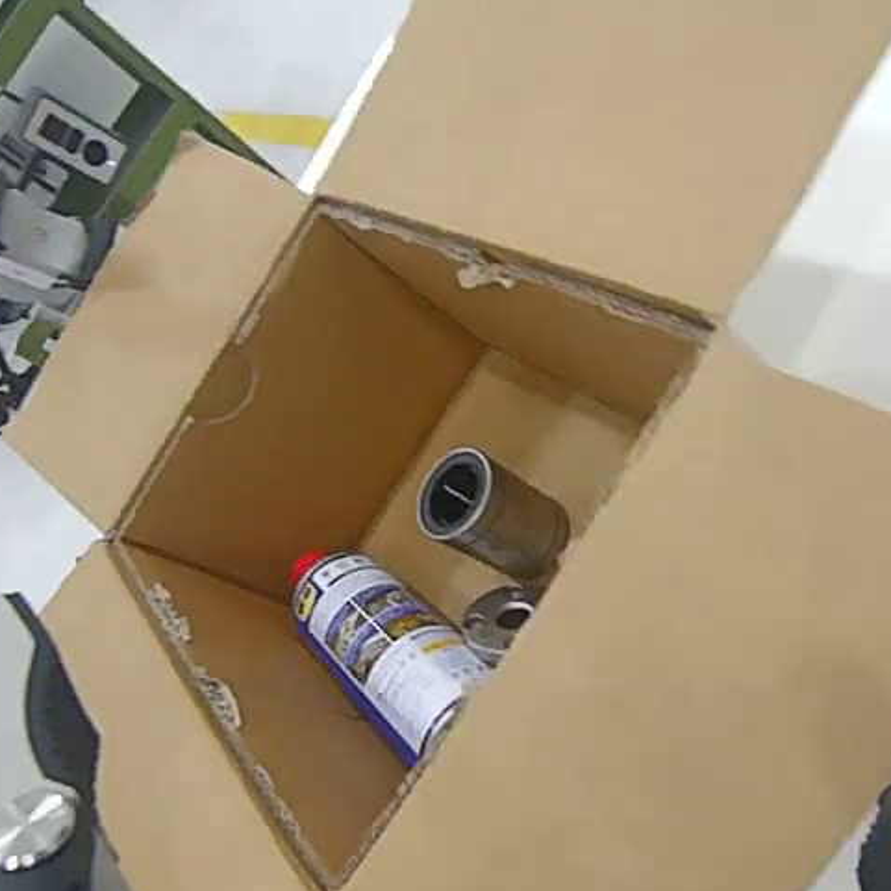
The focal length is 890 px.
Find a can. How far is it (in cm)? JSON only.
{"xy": [384, 652], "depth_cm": 45.8}
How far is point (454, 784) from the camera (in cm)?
28.0
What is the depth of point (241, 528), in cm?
55.0
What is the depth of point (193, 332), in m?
0.517
